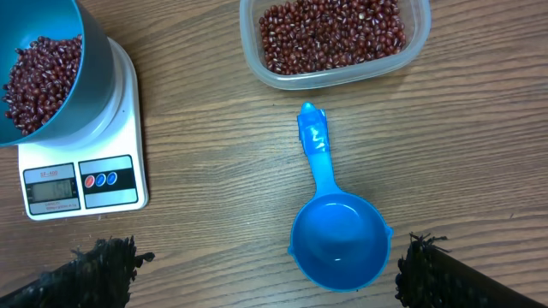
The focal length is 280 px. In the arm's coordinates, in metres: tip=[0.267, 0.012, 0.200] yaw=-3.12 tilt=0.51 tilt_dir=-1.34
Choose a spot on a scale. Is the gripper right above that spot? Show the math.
Scale: at (80, 168)
Spot straight below the gripper: (294, 199)
Gap right in the picture ≈ -0.247 m
Gap up in the picture ≈ 0.032 m
Picture right, in the arm's axes = (cos(yaw), sin(yaw)) = (cos(-3.12), sin(-3.12)) = (-1.000, -0.022)
Picture up, in the arm's axes = (-sin(yaw), cos(yaw)) = (0.022, -1.000)
Move = gap right · picture right + gap up · picture up = -0.247 · (-1.000, -0.022) + 0.032 · (0.022, -1.000) = (0.248, -0.027) m
Goal = tip + move = (0.267, 0.012) + (0.248, -0.027) = (0.515, -0.015) m
Distance to move = √(0.248² + (-0.027)²) = 0.249 m
Lined up (within 0.02 m)? 0.249 ≥ 0.02, so no
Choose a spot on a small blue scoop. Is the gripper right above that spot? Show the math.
Small blue scoop: at (341, 232)
Spot straight below the gripper: (294, 199)
Gap right in the picture ≈ 0.047 m
Gap up in the picture ≈ -0.031 m
Picture right, in the arm's axes = (cos(yaw), sin(yaw)) = (cos(-3.12), sin(-3.12)) = (-1.000, -0.022)
Picture up, in the arm's axes = (-sin(yaw), cos(yaw)) = (0.022, -1.000)
Move = gap right · picture right + gap up · picture up = 0.047 · (-1.000, -0.022) + (-0.031) · (0.022, -1.000) = (-0.048, 0.030) m
Goal = tip + move = (0.267, 0.012) + (-0.048, 0.030) = (0.219, 0.042) m
Distance to move = √((-0.048)² + 0.030²) = 0.057 m
Lined up (within 0.02 m)? 0.057 ≥ 0.02, so no
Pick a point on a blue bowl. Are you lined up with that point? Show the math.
Blue bowl: at (57, 20)
Spot straight below the gripper: (294, 199)
Gap right in the picture ≈ -0.258 m
Gap up in the picture ≈ 0.195 m
Picture right, in the arm's axes = (cos(yaw), sin(yaw)) = (cos(-3.12), sin(-3.12)) = (-1.000, -0.022)
Picture up, in the arm's axes = (-sin(yaw), cos(yaw)) = (0.022, -1.000)
Move = gap right · picture right + gap up · picture up = -0.258 · (-1.000, -0.022) + 0.195 · (0.022, -1.000) = (0.262, -0.189) m
Goal = tip + move = (0.267, 0.012) + (0.262, -0.189) = (0.529, -0.177) m
Distance to move = √(0.262² + (-0.189)²) = 0.323 m
Lined up (within 0.02 m)? 0.323 ≥ 0.02, so no
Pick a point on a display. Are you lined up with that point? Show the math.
Display: at (50, 191)
Spot straight below the gripper: (294, 199)
Gap right in the picture ≈ -0.289 m
Gap up in the picture ≈ 0.004 m
Picture right, in the arm's axes = (cos(yaw), sin(yaw)) = (cos(-3.12), sin(-3.12)) = (-1.000, -0.022)
Picture up, in the arm's axes = (-sin(yaw), cos(yaw)) = (0.022, -1.000)
Move = gap right · picture right + gap up · picture up = -0.289 · (-1.000, -0.022) + 0.004 · (0.022, -1.000) = (0.289, 0.002) m
Goal = tip + move = (0.267, 0.012) + (0.289, 0.002) = (0.556, 0.014) m
Distance to move = √(0.289² + 0.002²) = 0.289 m
Lined up (within 0.02 m)? 0.289 ≥ 0.02, so no
